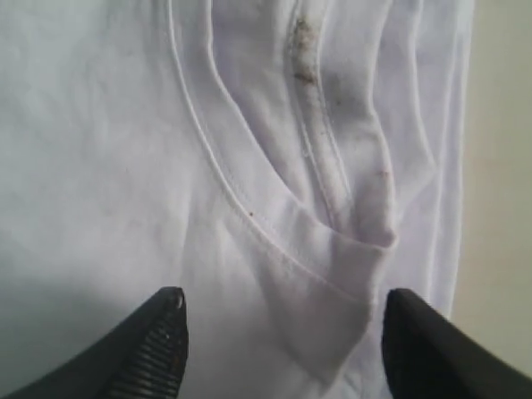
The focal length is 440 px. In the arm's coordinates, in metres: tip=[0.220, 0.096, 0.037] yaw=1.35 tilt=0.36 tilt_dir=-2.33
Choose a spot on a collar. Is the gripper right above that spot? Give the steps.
Collar: pixel (269, 236)
Spot straight below the gripper: (314, 269)
Error right in the image ≈ -0.017 m
Error up in the image ≈ 0.011 m
Image right, in the arm's axes = (cos(yaw), sin(yaw)) = (cos(1.35), sin(1.35)) = (0.219, 0.976)
Image up, in the arm's axes = (-sin(yaw), cos(yaw)) = (-0.976, 0.219)
Move = error right × image right + error up × image up = -0.017 × (0.219, 0.976) + 0.011 × (-0.976, 0.219) = (-0.014, -0.014) m
New position = tip + move = (0.220, 0.096) + (-0.014, -0.014) = (0.206, 0.082) m
Length of the move = √((-0.014)² + (-0.014)²) = 0.01980 m
Lined up (within 0.02 m)? 0.01980 < 0.02, so yes
